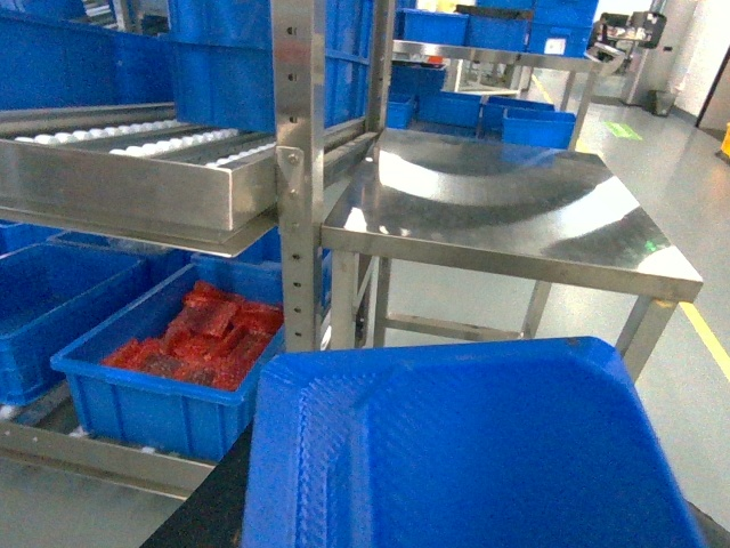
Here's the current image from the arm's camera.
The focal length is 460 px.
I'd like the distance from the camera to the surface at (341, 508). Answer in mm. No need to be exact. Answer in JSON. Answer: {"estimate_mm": 72}
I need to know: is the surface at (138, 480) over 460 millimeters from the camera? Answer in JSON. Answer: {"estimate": true}
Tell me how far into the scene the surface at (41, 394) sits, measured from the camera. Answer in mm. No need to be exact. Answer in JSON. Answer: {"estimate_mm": 939}
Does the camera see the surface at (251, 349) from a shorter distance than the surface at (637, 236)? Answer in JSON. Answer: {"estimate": false}
